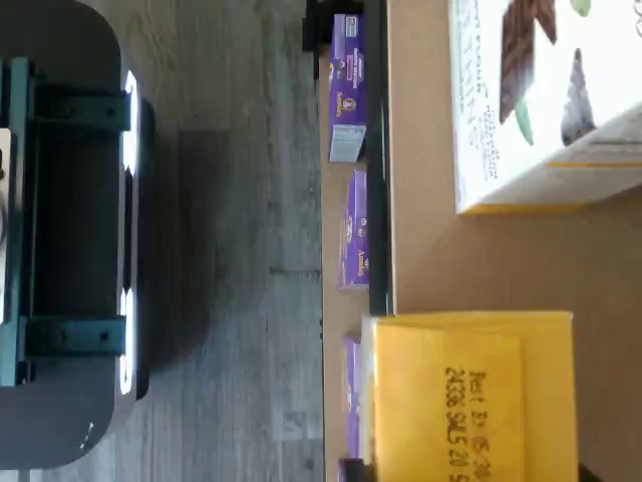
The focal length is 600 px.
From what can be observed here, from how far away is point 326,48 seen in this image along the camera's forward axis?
3.124 feet

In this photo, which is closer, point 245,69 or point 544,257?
point 544,257

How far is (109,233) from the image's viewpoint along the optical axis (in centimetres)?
65.6

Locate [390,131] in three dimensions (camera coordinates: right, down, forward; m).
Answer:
(0.028, -0.056, 0.281)

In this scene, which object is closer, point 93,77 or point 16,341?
point 16,341

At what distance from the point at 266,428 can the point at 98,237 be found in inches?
17.78

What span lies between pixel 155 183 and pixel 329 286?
338mm

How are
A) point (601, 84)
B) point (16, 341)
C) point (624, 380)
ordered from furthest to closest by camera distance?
point (16, 341) → point (624, 380) → point (601, 84)

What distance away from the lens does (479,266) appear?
0.274 m

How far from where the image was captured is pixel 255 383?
3.182 feet

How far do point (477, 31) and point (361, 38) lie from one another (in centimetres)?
54.9

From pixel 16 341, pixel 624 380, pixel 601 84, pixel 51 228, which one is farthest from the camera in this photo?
pixel 51 228

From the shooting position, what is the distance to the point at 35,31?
2.197 feet

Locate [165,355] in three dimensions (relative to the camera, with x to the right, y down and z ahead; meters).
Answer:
(-0.263, 0.166, 0.967)

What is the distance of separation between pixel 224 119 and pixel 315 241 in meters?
0.255

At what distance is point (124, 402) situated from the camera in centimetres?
68.5

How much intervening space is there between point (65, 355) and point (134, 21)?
650 mm

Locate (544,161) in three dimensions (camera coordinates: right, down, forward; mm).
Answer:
(63, -27, 179)

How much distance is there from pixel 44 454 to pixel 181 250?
16.51 inches

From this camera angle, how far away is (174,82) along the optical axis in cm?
101.7

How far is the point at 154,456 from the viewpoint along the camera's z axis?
949 mm

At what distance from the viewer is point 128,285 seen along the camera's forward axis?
69.5 centimetres

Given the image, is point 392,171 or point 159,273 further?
point 159,273
